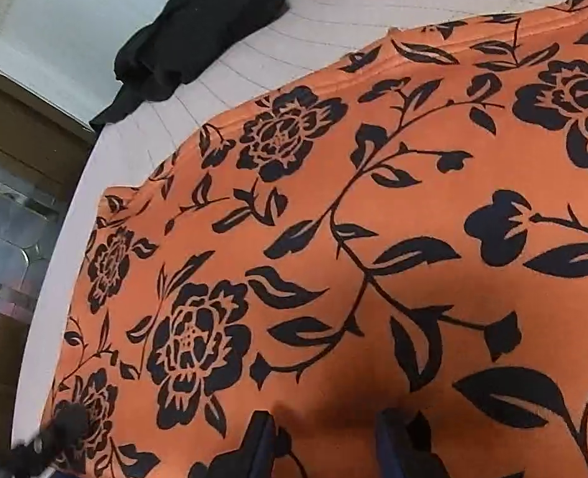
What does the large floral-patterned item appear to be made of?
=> Woven fabric.
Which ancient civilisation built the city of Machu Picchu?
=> The Inca civilisation.
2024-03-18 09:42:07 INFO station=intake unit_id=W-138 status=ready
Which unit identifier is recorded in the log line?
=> W-138
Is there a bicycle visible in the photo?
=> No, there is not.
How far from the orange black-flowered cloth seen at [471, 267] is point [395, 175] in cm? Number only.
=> 5.4
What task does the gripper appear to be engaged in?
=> Apparently handling or folding cloth.
